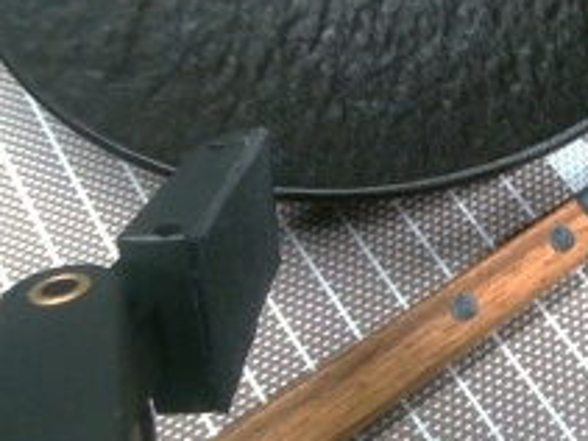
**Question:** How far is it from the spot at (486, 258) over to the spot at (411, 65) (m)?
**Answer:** 0.068 metres

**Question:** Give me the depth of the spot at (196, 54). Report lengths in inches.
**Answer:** 8.1 inches

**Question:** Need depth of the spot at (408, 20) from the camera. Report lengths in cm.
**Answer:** 19.7 centimetres

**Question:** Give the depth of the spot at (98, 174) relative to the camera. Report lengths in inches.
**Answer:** 8.6 inches

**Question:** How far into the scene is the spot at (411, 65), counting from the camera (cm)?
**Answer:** 19.0 centimetres

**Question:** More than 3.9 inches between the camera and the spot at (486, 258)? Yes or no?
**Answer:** Yes

